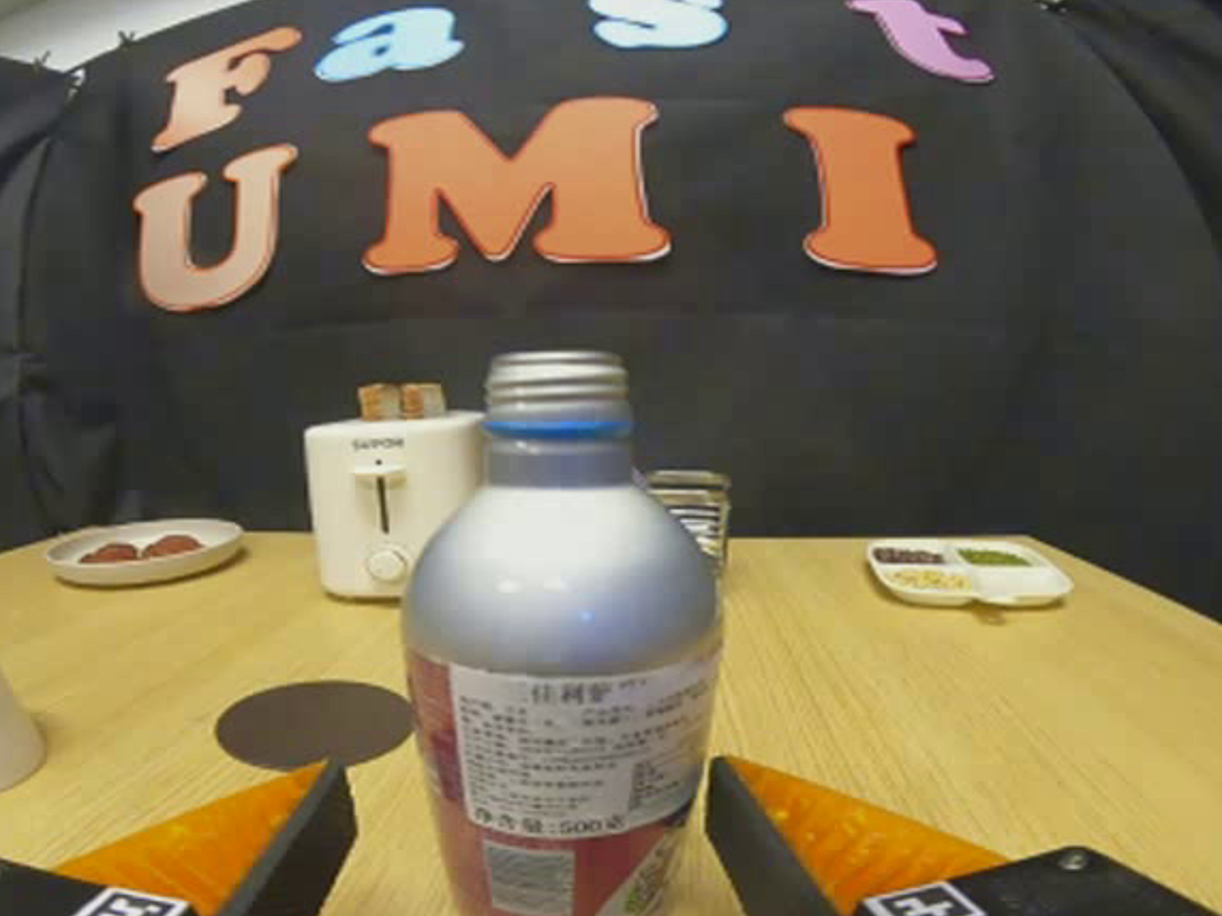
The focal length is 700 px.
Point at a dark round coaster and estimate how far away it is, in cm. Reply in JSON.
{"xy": [315, 724], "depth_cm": 34.1}
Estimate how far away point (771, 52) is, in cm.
67.8
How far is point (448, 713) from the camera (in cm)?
14.8
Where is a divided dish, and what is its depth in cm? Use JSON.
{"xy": [966, 574], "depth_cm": 51.3}
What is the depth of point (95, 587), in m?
0.605
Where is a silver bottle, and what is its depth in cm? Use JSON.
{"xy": [559, 679], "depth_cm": 13.4}
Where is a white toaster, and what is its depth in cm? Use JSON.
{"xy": [386, 501], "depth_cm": 54.1}
